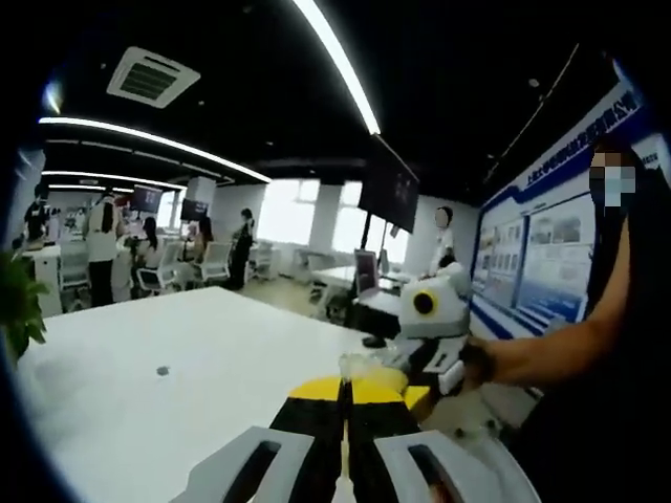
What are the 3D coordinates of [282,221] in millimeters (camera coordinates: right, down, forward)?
(-1538, -1212, 5066)

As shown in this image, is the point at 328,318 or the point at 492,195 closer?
the point at 328,318

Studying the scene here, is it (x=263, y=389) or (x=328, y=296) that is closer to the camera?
(x=263, y=389)

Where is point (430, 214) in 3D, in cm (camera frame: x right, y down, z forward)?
(174.5, -121.5, 431.4)

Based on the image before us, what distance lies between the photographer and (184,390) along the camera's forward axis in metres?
0.344

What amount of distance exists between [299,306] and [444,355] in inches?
129.29

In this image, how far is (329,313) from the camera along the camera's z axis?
263.8 cm

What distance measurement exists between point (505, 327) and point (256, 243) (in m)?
4.585

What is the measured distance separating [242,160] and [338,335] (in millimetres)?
4806

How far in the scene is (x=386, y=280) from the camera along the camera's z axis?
195.8 centimetres

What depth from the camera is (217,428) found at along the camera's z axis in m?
0.287

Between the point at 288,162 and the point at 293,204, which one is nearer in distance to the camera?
the point at 288,162

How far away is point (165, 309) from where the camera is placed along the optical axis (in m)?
0.680

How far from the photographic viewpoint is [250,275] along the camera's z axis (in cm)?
429.4

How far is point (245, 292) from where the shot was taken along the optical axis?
3451 mm

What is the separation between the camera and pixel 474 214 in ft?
13.269

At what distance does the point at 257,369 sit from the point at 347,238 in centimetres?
436.1

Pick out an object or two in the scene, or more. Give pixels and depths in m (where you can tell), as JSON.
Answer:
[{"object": "hanging screen", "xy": [390, 189], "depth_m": 1.003}, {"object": "white table", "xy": [189, 367], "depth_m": 0.430}, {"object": "blue-and-white wall board", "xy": [550, 252]}, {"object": "bag", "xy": [370, 367]}]
